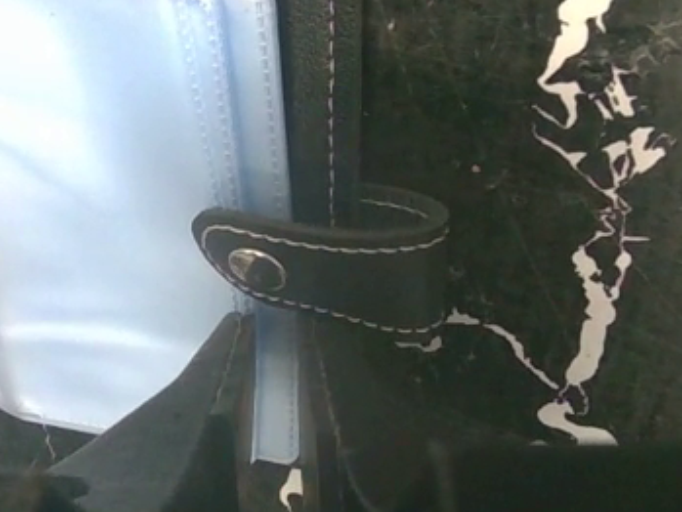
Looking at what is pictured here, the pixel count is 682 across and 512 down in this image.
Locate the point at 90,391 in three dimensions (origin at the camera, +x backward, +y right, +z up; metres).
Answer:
(-0.173, -0.052, -0.028)

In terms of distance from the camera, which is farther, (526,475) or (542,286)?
(542,286)

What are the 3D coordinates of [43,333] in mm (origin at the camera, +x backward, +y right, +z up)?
(-168, -60, -16)

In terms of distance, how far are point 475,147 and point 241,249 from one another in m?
0.041

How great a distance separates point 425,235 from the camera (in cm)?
13.3

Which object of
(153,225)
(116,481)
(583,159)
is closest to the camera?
(116,481)

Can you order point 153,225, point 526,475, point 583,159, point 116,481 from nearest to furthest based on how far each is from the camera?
point 526,475, point 116,481, point 583,159, point 153,225

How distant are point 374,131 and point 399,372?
1.82 inches

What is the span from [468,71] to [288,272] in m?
0.042

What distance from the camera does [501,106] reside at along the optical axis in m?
0.126

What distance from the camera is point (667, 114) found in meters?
0.120

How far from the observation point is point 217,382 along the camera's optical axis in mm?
106

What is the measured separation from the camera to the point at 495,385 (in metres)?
0.151

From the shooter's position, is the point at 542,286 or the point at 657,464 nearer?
the point at 657,464

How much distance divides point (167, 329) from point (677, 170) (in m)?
0.092

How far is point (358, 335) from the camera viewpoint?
14.8 cm

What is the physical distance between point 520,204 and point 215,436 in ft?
0.216

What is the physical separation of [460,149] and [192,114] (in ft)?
0.142

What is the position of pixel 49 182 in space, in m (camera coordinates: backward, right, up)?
(-0.149, -0.052, 0.013)

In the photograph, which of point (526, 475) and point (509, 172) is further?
point (509, 172)

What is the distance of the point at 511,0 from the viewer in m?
0.118

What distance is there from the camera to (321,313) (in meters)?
0.136

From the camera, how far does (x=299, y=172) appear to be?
0.139 m
